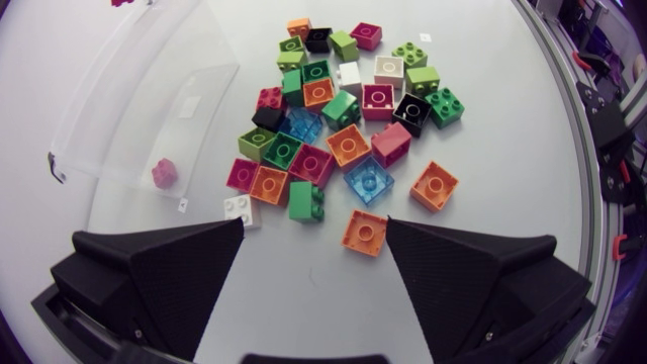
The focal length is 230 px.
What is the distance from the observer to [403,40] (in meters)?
0.260

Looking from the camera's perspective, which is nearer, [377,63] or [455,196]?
[455,196]

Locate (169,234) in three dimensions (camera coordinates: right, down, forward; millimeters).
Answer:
(-48, 23, 63)

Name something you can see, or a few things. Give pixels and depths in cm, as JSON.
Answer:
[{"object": "bricks", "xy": [344, 111], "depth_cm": 20.7}, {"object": "orange brick", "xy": [364, 232], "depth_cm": 18.2}]

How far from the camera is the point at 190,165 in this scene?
0.268 m

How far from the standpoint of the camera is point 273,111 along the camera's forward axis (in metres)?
0.230

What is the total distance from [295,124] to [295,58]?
8.7 centimetres

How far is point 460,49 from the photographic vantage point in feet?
0.765

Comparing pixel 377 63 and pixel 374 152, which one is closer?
pixel 374 152

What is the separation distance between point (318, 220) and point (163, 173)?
0.604ft

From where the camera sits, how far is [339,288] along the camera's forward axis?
0.182m

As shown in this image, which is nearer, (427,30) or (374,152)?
(374,152)

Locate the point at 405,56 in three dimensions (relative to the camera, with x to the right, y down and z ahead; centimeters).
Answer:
(10.6, -12.5, 22.8)

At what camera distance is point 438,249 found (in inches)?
2.54

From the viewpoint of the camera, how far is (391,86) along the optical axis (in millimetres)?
213

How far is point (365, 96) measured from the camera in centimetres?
22.3

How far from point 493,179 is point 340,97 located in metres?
0.174

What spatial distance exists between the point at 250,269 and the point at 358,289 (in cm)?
10.8
